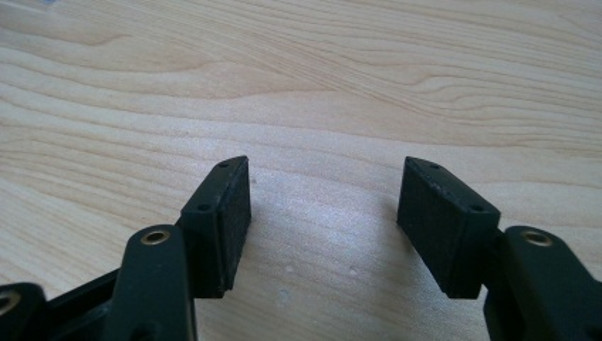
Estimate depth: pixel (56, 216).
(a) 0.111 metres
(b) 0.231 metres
a
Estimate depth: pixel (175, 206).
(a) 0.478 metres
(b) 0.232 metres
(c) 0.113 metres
c
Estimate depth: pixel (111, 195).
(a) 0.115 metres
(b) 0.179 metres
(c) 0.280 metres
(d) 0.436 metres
a
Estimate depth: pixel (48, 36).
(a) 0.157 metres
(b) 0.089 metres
a
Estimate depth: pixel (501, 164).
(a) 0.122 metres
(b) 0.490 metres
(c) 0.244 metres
a
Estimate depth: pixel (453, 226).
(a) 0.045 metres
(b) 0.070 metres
b
